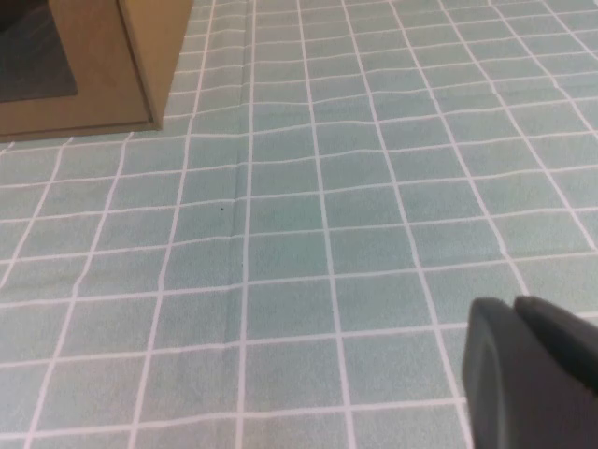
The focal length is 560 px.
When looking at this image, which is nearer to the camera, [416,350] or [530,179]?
[416,350]

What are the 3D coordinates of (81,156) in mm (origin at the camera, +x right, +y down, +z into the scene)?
(-158, -56, 427)

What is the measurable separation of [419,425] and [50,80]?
346 millimetres

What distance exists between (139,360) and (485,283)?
0.181m

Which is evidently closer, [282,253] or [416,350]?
[416,350]

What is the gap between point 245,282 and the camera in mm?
313

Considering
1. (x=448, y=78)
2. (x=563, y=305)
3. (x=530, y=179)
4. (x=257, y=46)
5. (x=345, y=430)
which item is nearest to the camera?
(x=345, y=430)

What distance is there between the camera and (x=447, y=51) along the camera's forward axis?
500mm

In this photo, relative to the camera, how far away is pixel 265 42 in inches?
21.74

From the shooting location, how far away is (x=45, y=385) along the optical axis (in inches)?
10.81

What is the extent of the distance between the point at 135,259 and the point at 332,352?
0.135 m

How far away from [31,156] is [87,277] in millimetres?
155

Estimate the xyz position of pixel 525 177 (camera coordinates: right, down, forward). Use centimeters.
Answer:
(14.8, -3.4, 36.0)

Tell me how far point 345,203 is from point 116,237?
0.475 ft

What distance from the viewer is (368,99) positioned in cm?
45.1

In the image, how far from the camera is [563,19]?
1.734ft

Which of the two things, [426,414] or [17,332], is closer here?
[426,414]

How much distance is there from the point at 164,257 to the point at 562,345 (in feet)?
0.889

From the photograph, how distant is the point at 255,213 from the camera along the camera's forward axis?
35.7cm

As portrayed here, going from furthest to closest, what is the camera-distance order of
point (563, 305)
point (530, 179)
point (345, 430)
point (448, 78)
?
point (448, 78)
point (530, 179)
point (563, 305)
point (345, 430)

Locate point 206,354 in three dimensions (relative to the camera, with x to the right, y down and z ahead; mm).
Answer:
(-42, 61, 279)

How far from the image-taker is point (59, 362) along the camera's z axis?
0.934 feet

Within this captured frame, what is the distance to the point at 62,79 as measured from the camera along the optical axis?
414 millimetres
